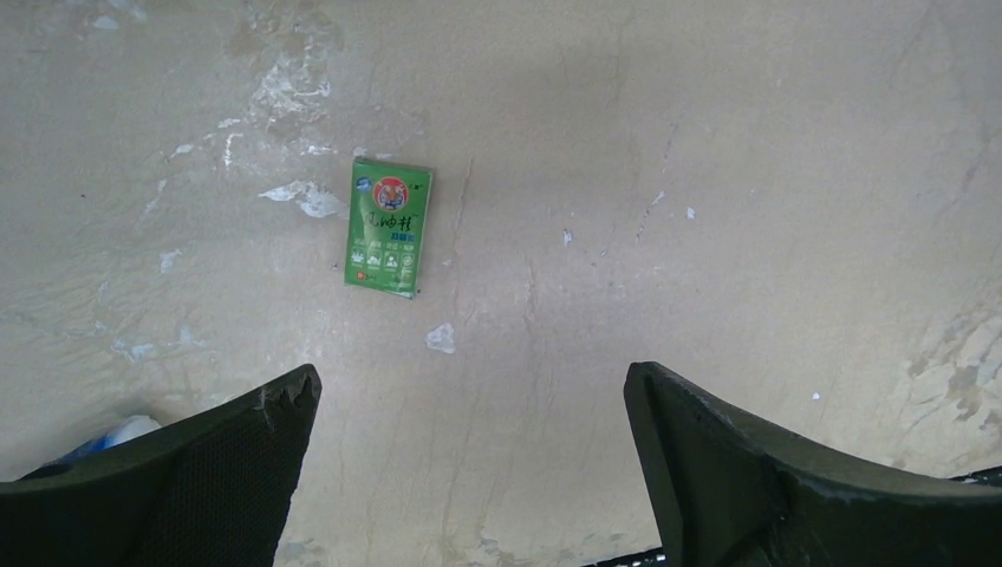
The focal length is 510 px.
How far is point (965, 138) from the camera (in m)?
0.301
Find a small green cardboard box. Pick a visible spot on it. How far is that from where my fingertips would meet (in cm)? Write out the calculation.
Where the fingertips would meet: pixel (481, 374), depth ≈ 14.8 cm
Small green cardboard box: pixel (391, 186), depth ≈ 22.5 cm
Ahead = object depth - fingertip depth = 22.5 - 14.8 = 7.7 cm
Right of the fingertips ≈ -4.4 cm
Down from the fingertips ≈ -7.0 cm
Straight-line distance = sqrt(ahead^2 + right^2 + down^2) = sqrt(7.7^2 + (-4.4)^2 + (-7.0)^2) = 11.3 cm
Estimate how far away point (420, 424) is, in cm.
28.4
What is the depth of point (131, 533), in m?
0.074
